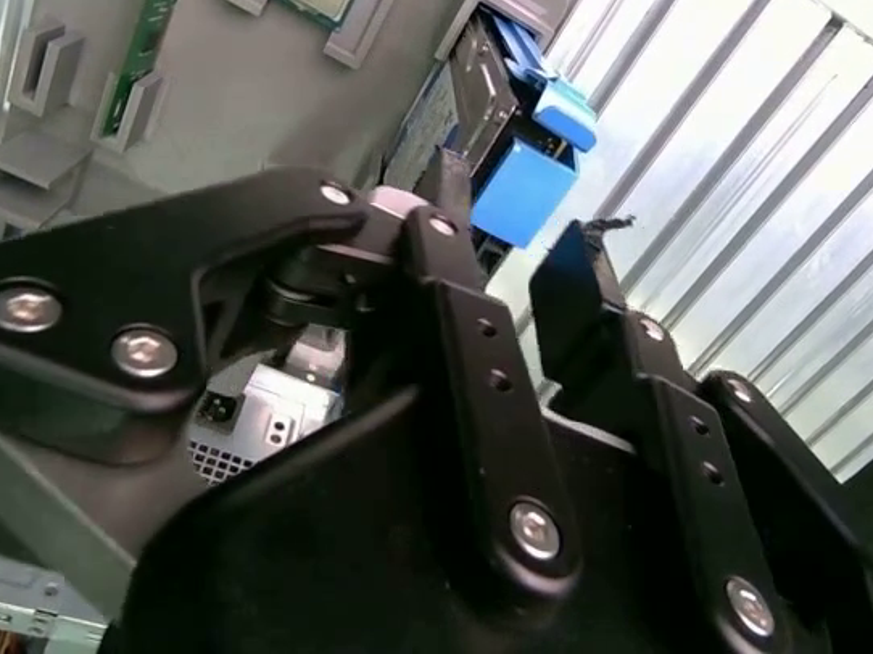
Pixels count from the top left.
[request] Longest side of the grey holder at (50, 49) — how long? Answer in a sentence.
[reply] Judging from the image, the grey holder at (50, 49) is about 4.2 cm long.
